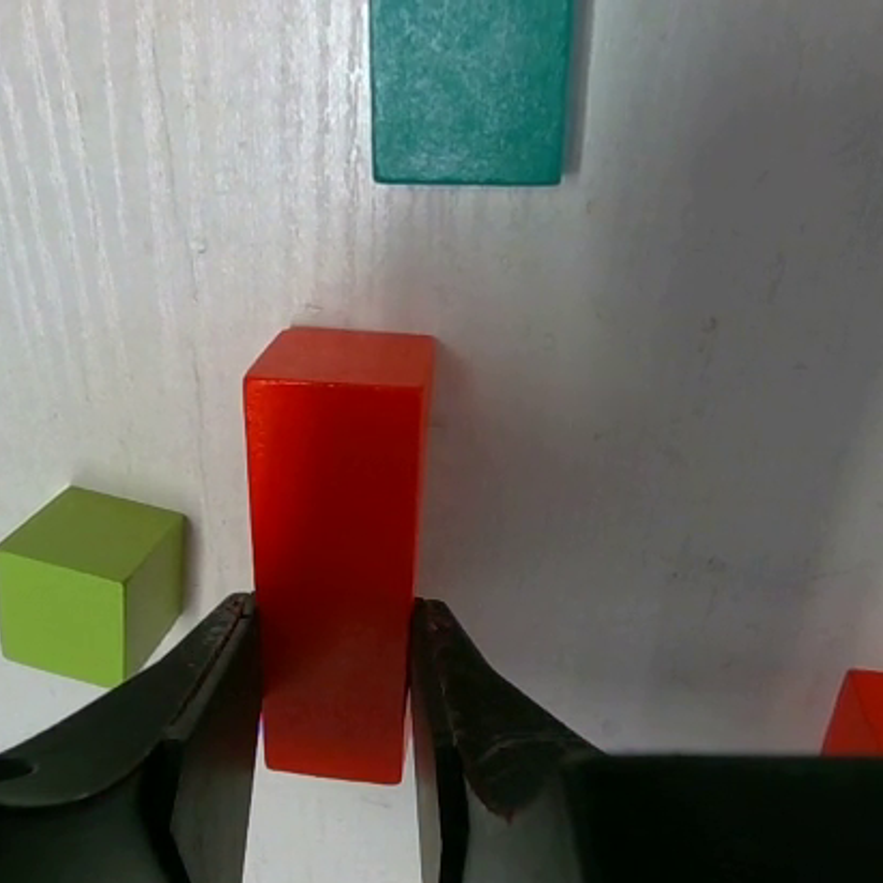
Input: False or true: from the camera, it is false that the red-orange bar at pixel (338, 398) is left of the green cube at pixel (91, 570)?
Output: True
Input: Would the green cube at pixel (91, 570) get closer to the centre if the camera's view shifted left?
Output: Yes
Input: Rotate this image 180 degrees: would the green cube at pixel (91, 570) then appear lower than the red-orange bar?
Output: No
